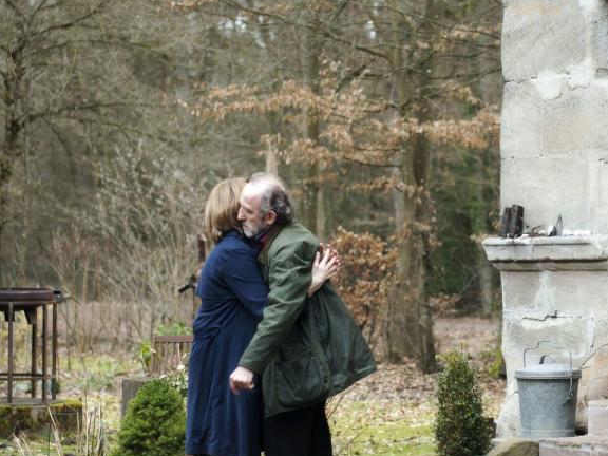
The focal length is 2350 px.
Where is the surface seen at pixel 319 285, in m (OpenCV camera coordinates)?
(0.07, 0.25, 10.06)

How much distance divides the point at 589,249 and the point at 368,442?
4.57 metres

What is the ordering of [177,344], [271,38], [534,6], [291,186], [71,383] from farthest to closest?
1. [291,186]
2. [271,38]
3. [71,383]
4. [177,344]
5. [534,6]

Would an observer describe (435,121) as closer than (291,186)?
Yes

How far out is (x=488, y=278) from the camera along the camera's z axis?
1865 inches

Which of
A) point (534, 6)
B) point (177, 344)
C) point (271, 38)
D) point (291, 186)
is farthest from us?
point (291, 186)

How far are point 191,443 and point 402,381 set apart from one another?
18.3 m

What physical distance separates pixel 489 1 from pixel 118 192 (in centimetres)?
840

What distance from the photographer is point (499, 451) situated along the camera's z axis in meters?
12.4

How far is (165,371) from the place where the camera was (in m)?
18.4

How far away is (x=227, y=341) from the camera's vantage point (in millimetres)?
10174

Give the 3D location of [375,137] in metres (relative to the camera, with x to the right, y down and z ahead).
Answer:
(0.95, -1.20, 31.37)

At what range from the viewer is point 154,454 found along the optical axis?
37.8 ft

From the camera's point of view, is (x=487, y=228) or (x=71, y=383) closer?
(x=71, y=383)

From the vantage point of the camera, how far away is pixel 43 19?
31033 mm

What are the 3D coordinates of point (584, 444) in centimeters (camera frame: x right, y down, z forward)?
(147, 114, 1230)

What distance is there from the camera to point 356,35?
3080 cm

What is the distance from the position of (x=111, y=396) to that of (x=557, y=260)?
10.8 metres

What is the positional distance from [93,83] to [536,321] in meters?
18.7

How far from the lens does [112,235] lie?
37885mm

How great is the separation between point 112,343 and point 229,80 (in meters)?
8.11

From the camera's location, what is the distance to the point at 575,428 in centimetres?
1447

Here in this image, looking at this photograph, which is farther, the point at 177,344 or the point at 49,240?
the point at 49,240
